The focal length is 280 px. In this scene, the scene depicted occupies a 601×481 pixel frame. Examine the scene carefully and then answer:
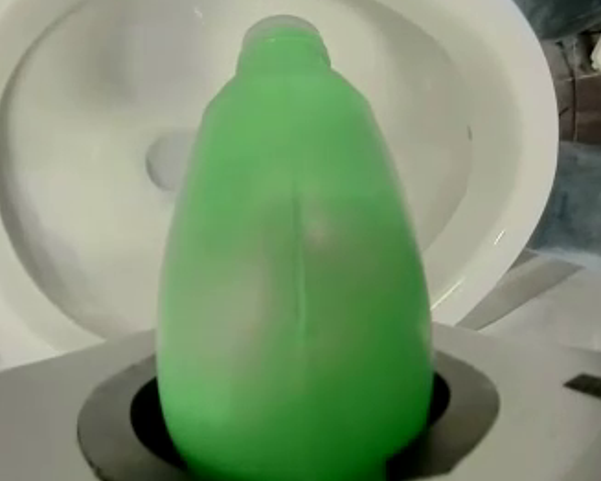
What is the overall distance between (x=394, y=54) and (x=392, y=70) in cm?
1.6

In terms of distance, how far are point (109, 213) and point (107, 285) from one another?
8.0 centimetres

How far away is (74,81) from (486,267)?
36.4 centimetres

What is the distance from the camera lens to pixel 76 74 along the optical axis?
6.58 inches

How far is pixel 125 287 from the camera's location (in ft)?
0.844

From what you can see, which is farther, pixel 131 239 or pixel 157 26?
pixel 131 239

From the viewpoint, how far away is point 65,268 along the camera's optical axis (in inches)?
8.25

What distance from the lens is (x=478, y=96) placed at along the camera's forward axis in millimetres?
158

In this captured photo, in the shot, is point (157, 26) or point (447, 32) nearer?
point (447, 32)

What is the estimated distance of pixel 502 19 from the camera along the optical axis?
0.375 feet

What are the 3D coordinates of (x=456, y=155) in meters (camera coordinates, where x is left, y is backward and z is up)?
(-0.131, -0.206, 0.065)

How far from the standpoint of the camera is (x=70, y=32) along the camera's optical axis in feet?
0.434

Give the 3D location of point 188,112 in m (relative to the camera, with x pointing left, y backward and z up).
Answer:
(0.126, -0.270, 0.138)

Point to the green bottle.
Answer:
(287, 239)

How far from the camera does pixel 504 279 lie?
2.116 feet

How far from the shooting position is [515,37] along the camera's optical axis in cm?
12.0

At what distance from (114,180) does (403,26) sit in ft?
1.076

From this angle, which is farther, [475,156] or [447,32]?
[475,156]
